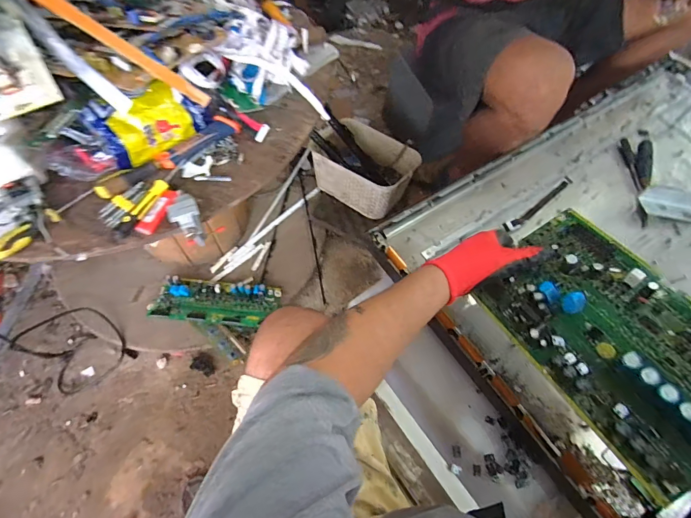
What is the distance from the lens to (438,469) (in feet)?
1.716

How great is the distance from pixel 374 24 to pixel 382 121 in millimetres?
528

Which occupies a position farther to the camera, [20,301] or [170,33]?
[20,301]

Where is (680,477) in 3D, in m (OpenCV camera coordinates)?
(0.323, 0.211, 0.350)

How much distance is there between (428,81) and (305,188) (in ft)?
1.460

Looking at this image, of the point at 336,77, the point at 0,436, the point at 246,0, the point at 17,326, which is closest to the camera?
the point at 246,0

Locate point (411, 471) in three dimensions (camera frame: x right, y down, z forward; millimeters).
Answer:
(96, 307, 523)

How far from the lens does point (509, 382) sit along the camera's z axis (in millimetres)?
567

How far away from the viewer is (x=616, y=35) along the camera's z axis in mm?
856

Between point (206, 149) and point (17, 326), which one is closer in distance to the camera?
point (206, 149)

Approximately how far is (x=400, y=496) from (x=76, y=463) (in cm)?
72.7

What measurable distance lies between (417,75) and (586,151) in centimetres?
47.2

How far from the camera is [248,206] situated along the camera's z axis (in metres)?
1.024

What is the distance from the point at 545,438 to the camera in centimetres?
52.4

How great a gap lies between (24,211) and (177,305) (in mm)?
453

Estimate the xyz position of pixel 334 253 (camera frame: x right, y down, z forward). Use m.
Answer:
(-0.032, -0.016, 1.016)

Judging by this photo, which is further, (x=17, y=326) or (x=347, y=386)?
(x=17, y=326)

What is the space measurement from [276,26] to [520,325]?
1.792 feet

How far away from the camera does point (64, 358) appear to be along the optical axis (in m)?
0.855

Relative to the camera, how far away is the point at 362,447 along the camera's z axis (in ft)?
1.333

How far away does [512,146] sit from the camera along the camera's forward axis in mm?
712

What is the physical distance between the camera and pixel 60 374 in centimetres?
85.2

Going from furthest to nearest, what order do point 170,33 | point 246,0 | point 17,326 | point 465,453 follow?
point 17,326
point 246,0
point 465,453
point 170,33
